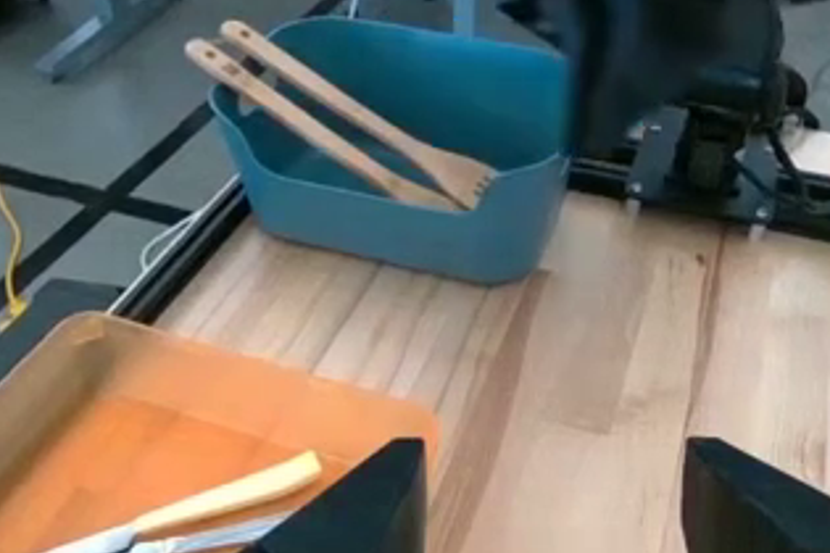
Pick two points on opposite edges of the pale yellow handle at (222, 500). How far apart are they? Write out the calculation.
Actual span ≈ 11.0 cm
Edges: (138, 533), (320, 463)
Apparent span = sqrt((320 - 138)^2 + (533 - 463)^2) = 195 px
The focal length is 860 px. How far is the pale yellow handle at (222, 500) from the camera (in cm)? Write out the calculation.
Distance = focal length * actual span / apparent span = 860 * 11.0 / 195 = 48.5 cm
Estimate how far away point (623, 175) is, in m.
0.76
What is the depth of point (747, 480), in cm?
9.2
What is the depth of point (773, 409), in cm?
58.8
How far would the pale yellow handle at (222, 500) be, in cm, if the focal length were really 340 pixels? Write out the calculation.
Distance = focal length * actual span / apparent span = 340 * 11.0 / 195 = 19.2 cm
